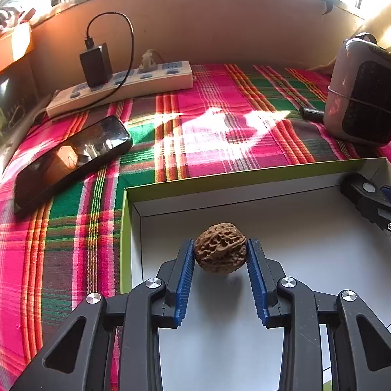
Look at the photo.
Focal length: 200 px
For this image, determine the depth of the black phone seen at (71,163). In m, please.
That's 0.166 m.
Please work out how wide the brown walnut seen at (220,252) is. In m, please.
Around 0.029 m, I'd say.
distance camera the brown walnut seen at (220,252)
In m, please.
The brown walnut seen at (220,252) sits about 0.104 m away.
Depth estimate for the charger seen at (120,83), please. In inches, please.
The camera is 9.4 in from the charger seen at (120,83).
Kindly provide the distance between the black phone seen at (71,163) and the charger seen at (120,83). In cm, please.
Looks like 14.6 cm.
